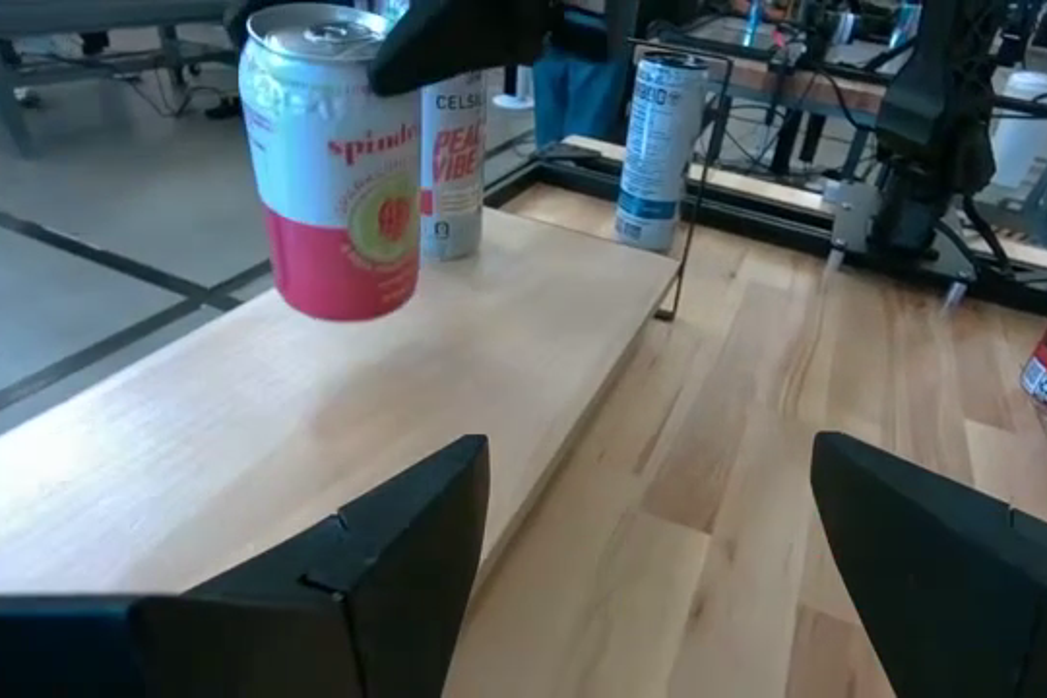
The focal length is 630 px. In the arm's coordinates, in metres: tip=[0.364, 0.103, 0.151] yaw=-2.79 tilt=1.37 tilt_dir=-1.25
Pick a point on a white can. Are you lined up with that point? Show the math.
White can: pixel (669, 84)
Spot straight below the gripper: below the picture
Offset right in the picture ≈ 0.044 m
Offset up in the picture ≈ 0.437 m
Picture right, in the arm's axes = (cos(yaw), sin(yaw)) = (cos(-2.79), sin(-2.79)) = (-0.939, -0.344)
Picture up, in the arm's axes = (-sin(yaw), cos(yaw)) = (0.344, -0.939)
Move = offset right * picture right + offset up * picture up = 0.044 * (-0.939, -0.344) + 0.437 * (0.344, -0.939) = (0.109, -0.425) m
Target = tip + move = (0.364, 0.103) + (0.109, -0.425) = (0.473, -0.322) m
Distance to move = sqrt(0.109^2 + (-0.425)^2) = 0.439 m
Lined up (within 0.02 m)? 0.439 >= 0.02, so no
